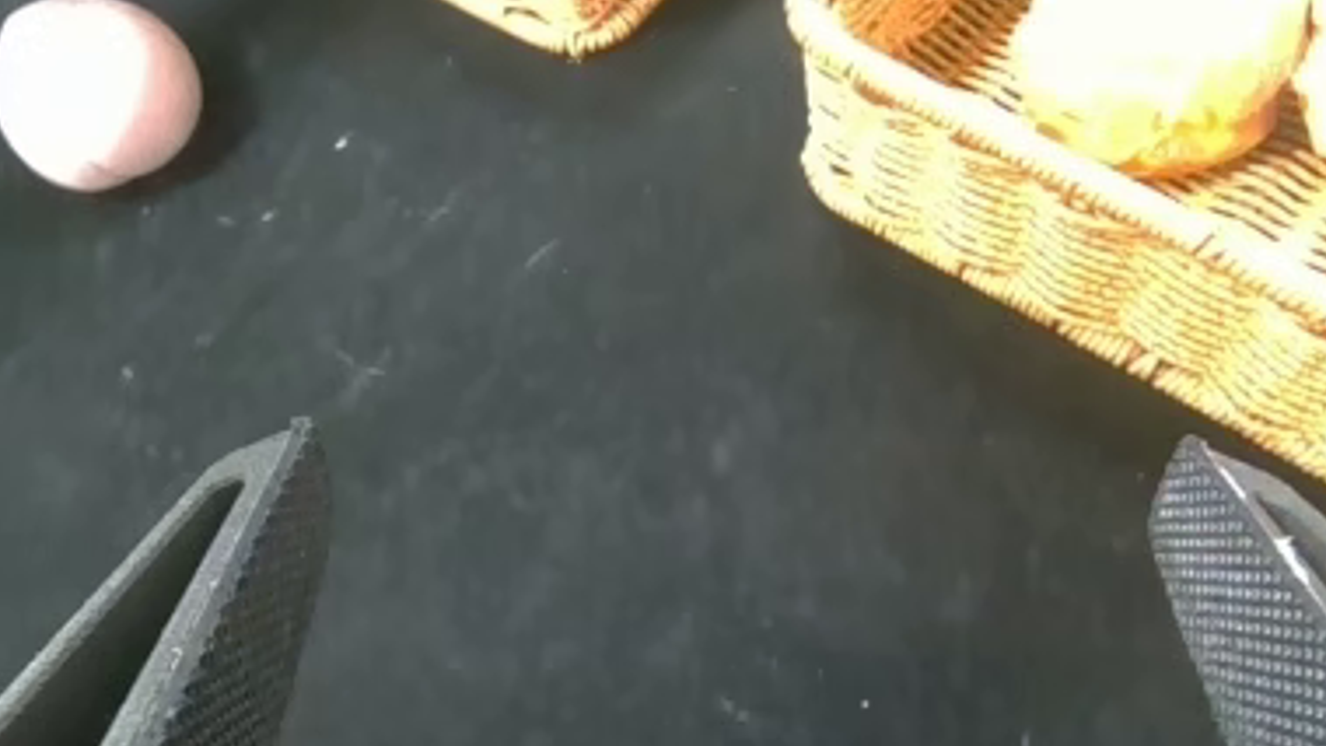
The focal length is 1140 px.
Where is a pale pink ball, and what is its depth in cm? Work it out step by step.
Location: (92, 75)
Endpoints: (3, 132), (179, 44)
Size in the image = √((179 - 3)² + (132 - 44)²) = 197 px
Real size ≈ 6.8 cm
Distance from the camera = focal length · real size / size in the image = 1140 · 6.8 / 197 = 39.4 cm
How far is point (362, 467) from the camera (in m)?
0.348
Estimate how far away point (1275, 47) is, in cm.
29.7
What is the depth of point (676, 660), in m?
0.310
